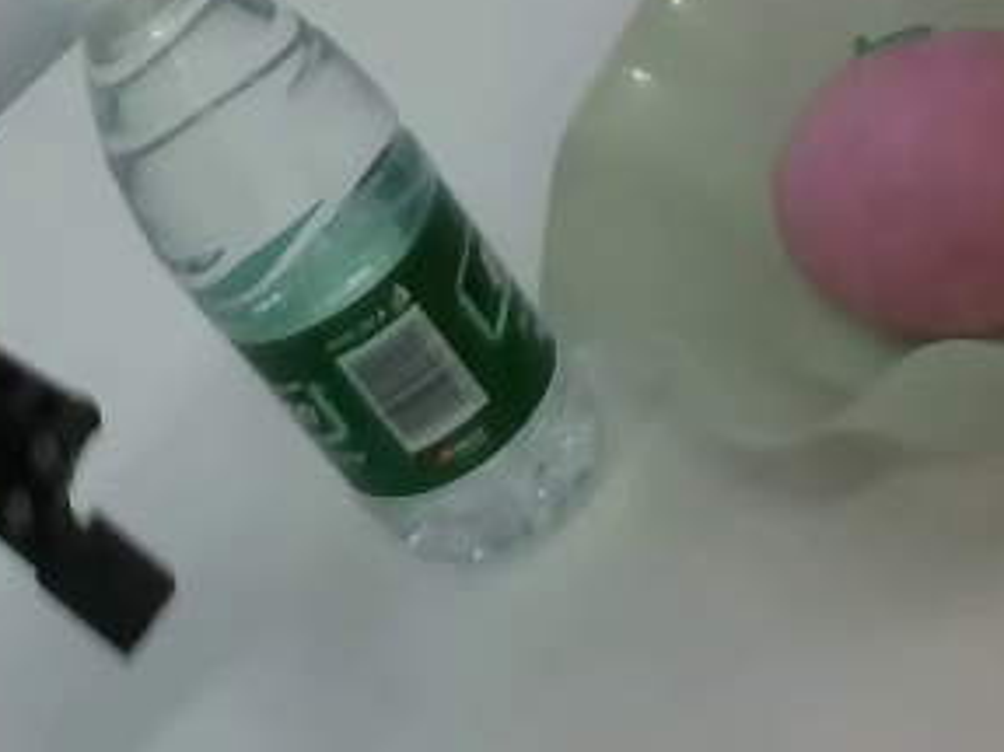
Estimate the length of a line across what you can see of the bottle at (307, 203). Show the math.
Real span: about 5.8 cm
Opposite edges: (186, 292), (406, 131)
Span in pixels = sqrt((406 - 186)^2 + (292 - 131)^2) = 273 px
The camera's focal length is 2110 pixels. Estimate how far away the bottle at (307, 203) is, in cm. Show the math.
Distance from the camera = focal length * real span / span in pixels = 2110 * 5.8 / 273 = 44.8 cm
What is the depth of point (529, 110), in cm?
62.0
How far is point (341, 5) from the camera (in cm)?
74.6
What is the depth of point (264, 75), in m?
0.43
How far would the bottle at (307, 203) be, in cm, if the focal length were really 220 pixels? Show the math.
Distance from the camera = focal length * real span / span in pixels = 220 * 5.8 / 273 = 4.7 cm
